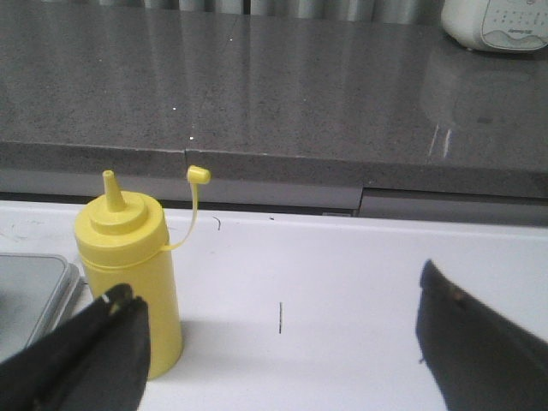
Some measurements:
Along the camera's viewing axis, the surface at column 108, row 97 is 60 centimetres out.
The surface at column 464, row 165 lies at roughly 50 centimetres from the camera.
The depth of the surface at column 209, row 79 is 68 centimetres.
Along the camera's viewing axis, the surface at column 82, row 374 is 8 centimetres out.
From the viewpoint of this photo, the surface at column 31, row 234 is 51 centimetres away.
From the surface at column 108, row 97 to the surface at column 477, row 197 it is 52 centimetres.
